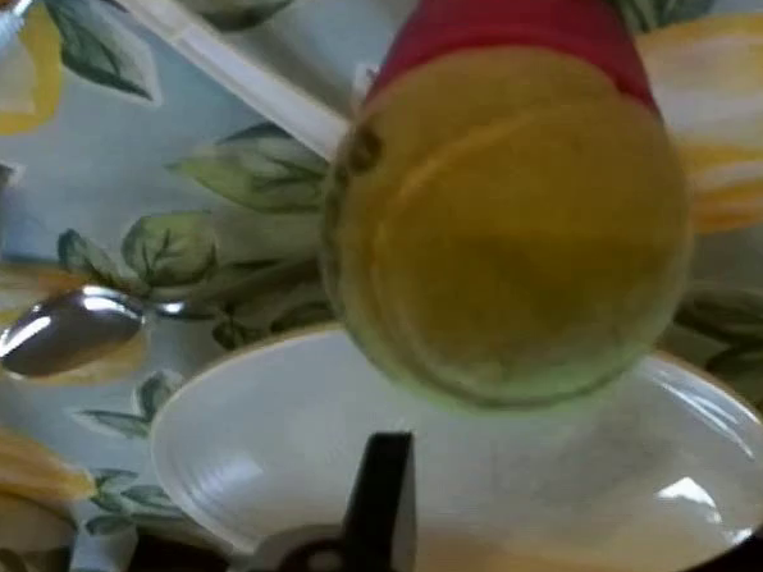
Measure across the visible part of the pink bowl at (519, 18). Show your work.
Physical size ≈ 4.3 cm
Opposite edges: (399, 33), (632, 39)
Size in the image = sqrt((632 - 399)^2 + (39 - 33)^2) = 233 px
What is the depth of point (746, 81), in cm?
20.6
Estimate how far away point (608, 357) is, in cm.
14.6
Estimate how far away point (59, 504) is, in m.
0.424
